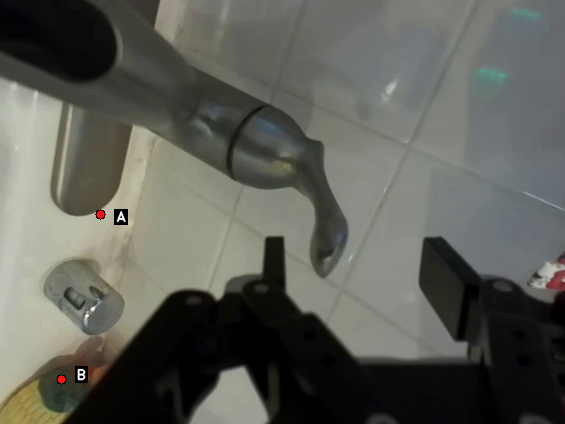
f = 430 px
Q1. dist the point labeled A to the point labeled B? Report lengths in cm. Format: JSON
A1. {"estimate_cm": 17.5}

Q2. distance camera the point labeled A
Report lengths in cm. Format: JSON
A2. {"estimate_cm": 41.0}

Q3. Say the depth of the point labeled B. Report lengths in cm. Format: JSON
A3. {"estimate_cm": 43.3}

